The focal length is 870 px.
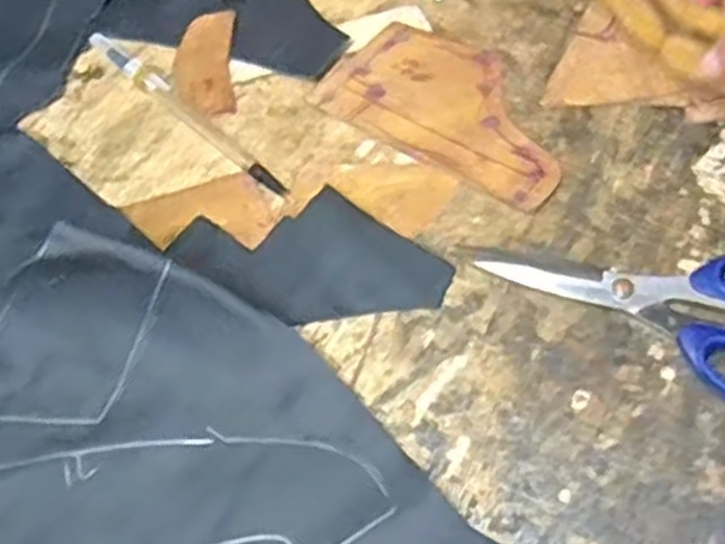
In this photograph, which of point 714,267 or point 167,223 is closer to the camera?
point 714,267

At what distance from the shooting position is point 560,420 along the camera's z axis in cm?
38.0

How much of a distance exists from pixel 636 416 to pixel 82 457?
24.3 centimetres

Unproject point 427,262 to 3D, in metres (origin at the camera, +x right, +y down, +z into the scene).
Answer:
(0.032, -0.005, 0.422)

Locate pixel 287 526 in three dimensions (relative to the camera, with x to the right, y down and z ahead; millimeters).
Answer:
(-30, 107, 381)

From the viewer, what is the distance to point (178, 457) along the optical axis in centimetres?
40.1

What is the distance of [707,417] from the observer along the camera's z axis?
14.45 inches

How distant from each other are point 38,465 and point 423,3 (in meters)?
0.30

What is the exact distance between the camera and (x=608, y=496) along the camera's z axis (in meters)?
0.36

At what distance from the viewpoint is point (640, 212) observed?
0.41 metres

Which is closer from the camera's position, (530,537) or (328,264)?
(530,537)

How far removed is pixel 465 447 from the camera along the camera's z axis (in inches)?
15.06

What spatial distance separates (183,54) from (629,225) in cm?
26.1

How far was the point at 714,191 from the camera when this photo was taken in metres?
0.41

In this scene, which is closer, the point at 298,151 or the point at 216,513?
the point at 216,513

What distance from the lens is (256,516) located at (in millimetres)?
385

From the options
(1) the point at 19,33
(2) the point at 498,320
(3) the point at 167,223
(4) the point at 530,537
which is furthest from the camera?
(1) the point at 19,33

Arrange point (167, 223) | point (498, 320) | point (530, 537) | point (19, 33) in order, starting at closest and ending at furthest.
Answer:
point (530, 537) → point (498, 320) → point (167, 223) → point (19, 33)

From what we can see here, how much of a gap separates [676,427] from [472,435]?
8.9cm

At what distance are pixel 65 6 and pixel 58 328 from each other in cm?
20.4

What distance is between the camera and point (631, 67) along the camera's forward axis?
438mm

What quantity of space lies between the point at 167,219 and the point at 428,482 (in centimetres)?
18.7

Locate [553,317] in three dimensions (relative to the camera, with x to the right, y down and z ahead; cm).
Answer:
(8.8, 2.1, 39.8)
